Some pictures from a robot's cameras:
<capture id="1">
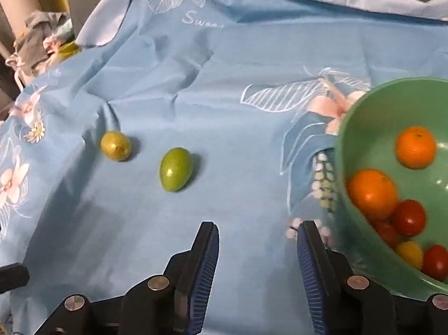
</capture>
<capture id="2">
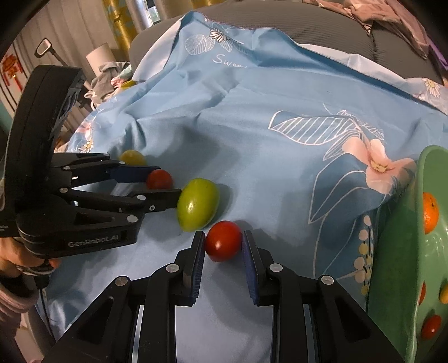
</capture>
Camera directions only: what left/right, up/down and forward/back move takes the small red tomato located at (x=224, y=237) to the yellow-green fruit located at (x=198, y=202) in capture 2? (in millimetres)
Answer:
21 left; 22 up; 24 forward
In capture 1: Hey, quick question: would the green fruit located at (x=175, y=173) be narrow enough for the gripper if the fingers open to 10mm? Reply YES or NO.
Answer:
NO
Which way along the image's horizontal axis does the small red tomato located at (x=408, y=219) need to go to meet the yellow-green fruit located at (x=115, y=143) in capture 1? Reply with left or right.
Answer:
left
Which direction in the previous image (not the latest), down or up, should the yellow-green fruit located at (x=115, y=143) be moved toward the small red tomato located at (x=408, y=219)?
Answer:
down
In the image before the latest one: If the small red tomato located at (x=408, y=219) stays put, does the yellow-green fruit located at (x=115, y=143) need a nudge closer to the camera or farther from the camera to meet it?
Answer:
closer
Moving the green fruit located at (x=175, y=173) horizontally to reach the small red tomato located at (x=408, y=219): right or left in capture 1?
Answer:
right
